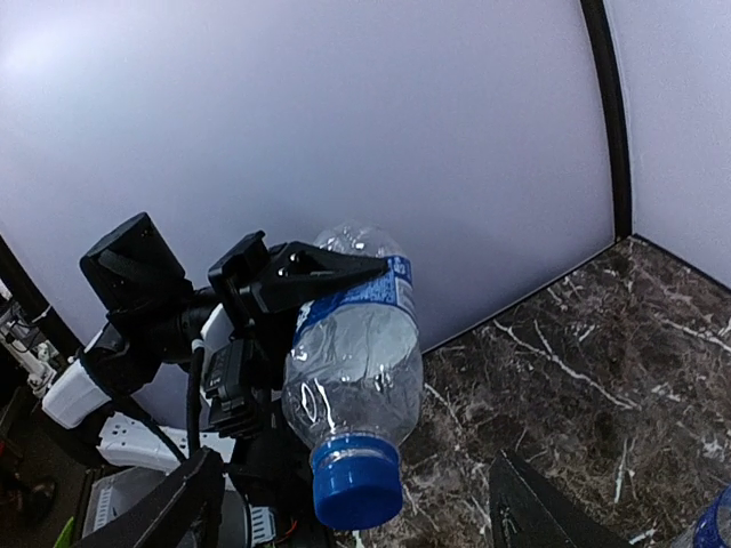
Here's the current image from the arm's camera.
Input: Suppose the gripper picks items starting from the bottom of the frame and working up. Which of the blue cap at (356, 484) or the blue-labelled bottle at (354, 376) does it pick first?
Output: The blue cap
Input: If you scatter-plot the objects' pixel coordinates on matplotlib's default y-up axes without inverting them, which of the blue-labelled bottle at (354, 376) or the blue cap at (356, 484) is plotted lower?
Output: The blue-labelled bottle
